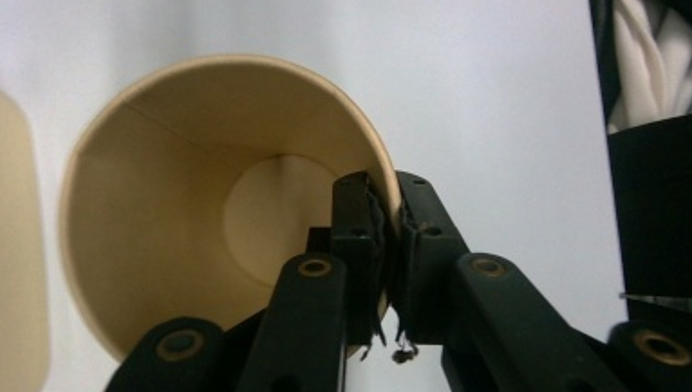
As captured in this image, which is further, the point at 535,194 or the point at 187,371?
the point at 535,194

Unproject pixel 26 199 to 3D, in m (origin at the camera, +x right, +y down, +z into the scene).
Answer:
(-0.129, 0.001, 0.155)

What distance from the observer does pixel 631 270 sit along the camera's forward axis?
0.17 metres

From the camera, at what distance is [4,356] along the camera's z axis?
0.453ft

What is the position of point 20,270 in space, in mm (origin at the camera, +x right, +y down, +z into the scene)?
(-125, 28, 148)

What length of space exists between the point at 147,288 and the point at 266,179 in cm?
7.7

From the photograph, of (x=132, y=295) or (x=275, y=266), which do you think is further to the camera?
(x=275, y=266)

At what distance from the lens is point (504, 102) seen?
6.49 inches

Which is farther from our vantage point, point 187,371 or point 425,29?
point 425,29

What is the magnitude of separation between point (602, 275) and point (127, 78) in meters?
0.22

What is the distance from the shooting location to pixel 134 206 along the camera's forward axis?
9.3cm

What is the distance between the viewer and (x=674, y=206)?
163mm

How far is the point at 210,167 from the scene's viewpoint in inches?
5.19

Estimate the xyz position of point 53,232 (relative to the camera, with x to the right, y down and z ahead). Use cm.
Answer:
(-12.4, 1.5, 16.3)

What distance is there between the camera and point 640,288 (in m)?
0.17

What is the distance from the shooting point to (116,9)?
16.7cm

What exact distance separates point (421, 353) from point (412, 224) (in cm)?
9.8

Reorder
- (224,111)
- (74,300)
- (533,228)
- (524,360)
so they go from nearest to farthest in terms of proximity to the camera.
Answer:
1. (524,360)
2. (74,300)
3. (224,111)
4. (533,228)

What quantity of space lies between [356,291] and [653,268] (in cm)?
15.7

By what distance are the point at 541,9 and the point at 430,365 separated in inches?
6.16

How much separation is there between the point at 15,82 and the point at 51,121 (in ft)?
0.08

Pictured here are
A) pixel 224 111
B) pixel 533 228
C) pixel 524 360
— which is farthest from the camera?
pixel 533 228

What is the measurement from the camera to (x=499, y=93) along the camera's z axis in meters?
0.17
